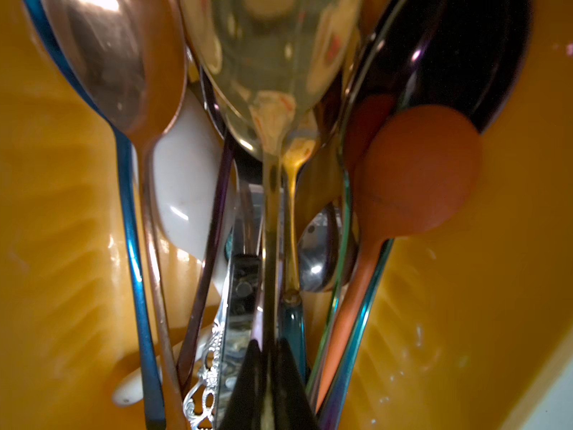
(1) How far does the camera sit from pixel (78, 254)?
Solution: 95 mm
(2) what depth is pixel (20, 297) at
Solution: 73 mm
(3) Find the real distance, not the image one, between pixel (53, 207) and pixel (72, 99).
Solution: 38 mm
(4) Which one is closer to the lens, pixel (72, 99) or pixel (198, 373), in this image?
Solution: pixel (72, 99)
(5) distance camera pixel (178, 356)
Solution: 123 mm
